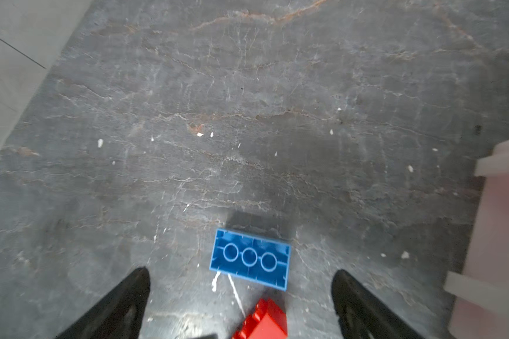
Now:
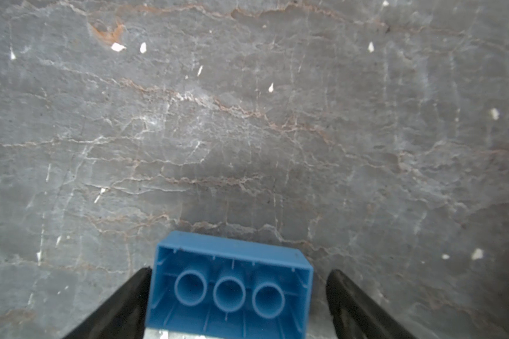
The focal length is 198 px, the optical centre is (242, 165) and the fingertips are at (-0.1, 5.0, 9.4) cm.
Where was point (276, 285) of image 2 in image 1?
[273, 254]
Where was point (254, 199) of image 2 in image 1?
[265, 213]
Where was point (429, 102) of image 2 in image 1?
[368, 161]
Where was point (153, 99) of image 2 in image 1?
[215, 160]
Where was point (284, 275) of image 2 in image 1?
[278, 251]
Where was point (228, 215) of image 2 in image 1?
[251, 221]
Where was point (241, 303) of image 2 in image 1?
[255, 262]
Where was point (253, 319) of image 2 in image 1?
[261, 272]
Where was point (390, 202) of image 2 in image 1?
[345, 219]
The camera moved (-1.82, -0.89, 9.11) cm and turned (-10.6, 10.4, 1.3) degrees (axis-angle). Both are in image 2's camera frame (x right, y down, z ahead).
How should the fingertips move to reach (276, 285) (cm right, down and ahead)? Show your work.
In image 1: (273, 254)
Lens distortion: small
Corrected for the turn = (273, 254) rotated by (10.6, -10.4, -1.3) degrees = (237, 212)
Parallax in y = 212 - 285 = -73 px
Pixels from centre = 212 - 165 = 47 px
Depth = (focal length * move down - pixels from centre * move ahead) / parallax = (198 * (-0.89) - 47 * 9.11) / (-73) = (-176.22 - 428.17) / (-73) = -604.39 / (-73) = 8.3 cm
Right of the camera ≈ 1.5 cm
Down from the camera ≈ 4.7 cm
Offset = (right, down, depth) - fingertips = (1.5, 4.7, 8.3) - (-0.1, 5.0, 9.4) = (1.6, -0.3, -1.1) cm
Would closing now pinch that exact spot? yes
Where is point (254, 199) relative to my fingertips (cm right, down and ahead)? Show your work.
In image 1: (265, 213)
Lens distortion: small
Corrected for the turn = (265, 213) rotated by (10.6, -10.4, -1.3) degrees = (229, 175)
Parallax in x = 229 - 254 = -25 px
Pixels from centre = 229 - 242 = -13 px
Depth = (focal length * move right - pixels from centre * move ahead) / parallax = (198 * (-1.82) - (-13) * 9.11) / (-25) = (-360.36 - (-118.43)) / (-25) = -241.93 / (-25) = 9.7 cm
Right of the camera = (x - centre x) * depth / focal length = (254 - 242) * 9.7 / 198 = 0.6 cm
Down from the camera = (y - centre y) * depth / focal length = (199 - 165) * 9.7 / 198 = 1.7 cm
Offset = (right, down, depth) - fingertips = (0.6, 1.7, 9.7) - (-0.1, 5.0, 9.4) = (0.7, -3.3, 0.3) cm
Would closing now pinch that exact spot? no
